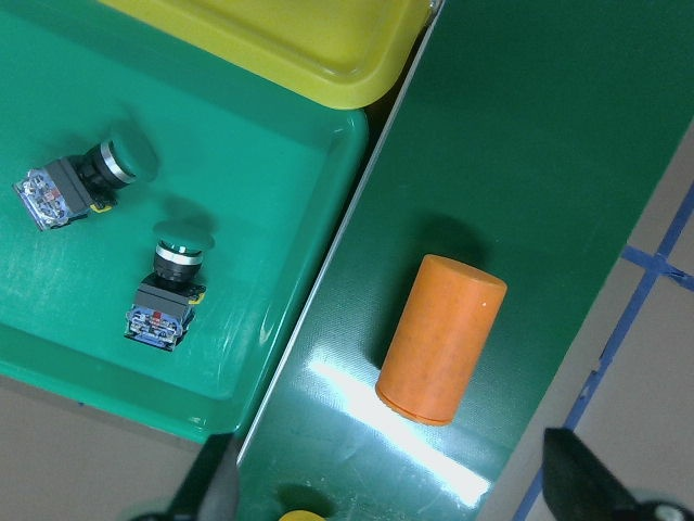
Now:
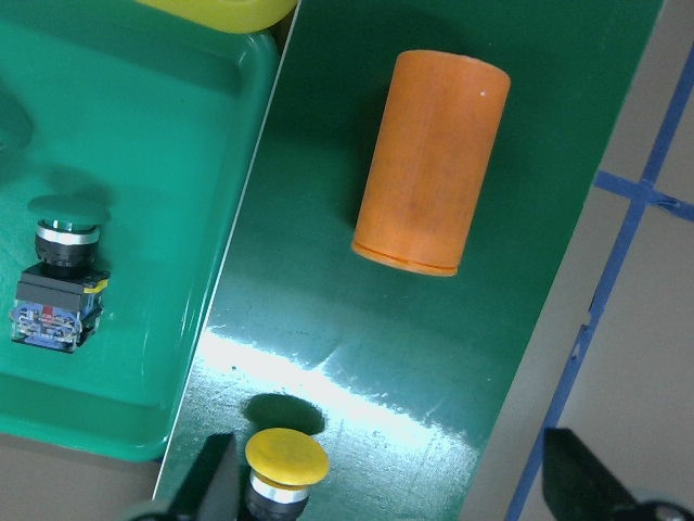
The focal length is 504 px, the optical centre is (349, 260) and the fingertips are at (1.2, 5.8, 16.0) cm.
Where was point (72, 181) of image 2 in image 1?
[184, 209]
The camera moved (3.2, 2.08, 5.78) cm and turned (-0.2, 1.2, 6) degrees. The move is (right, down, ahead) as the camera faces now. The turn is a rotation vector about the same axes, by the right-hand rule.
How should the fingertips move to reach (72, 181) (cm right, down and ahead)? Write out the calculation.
Same point in image 1: (184, 209)
Lens distortion: small
Without the rotation = (184, 209) rotated by (0.2, -1.2, -6) degrees = (168, 225)
Parallax in x = 168 − 72 = 96 px
Pixels from centre = 168 − 349 = -181 px
Depth = (focal length × move right − pixels from centre × move ahead) / parallax = (504 × 3.2 − (-181) × 5.78) / 96 = (1612.8 − (-1046.18)) / 96 = 2658.98 / 96 = 27.7 cm
Right of the camera = (x − centre x) × depth / focal length = (72 − 349) × 27.7 / 504 = -15.2 cm
Down from the camera = (y − centre y) × depth / focal length = (181 − 260) × 27.7 / 504 = -4.3 cm
From the fingertips = (right, down, depth) − fingertips = (-15.2, -4.3, 27.7) − (1.2, 5.8, 16.0) = (-16.4, -10.1, 11.7) cm
Between the fingers? no
